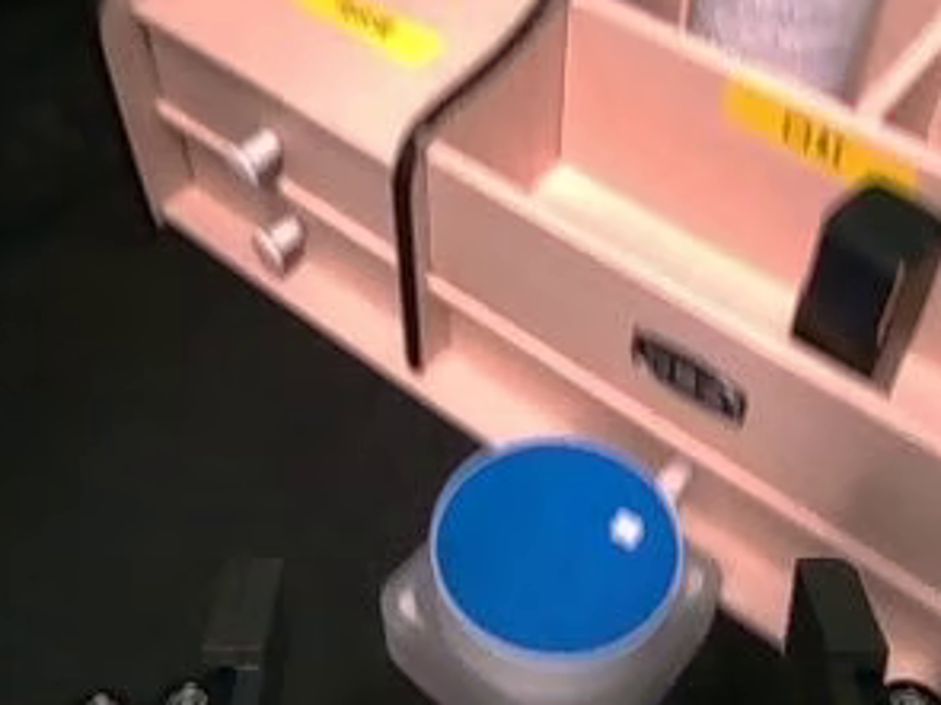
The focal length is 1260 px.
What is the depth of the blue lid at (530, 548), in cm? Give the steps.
True size ~ 5.2 cm
Opposite edges: (432, 548), (681, 548)
Size in pixels = 681 - 432 = 249 px
Depth = focal length * true size / size in pixels = 1260 * 5.2 / 249 = 26.3 cm
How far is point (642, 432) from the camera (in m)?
0.31
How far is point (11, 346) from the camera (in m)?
0.37
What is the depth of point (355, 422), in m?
0.35
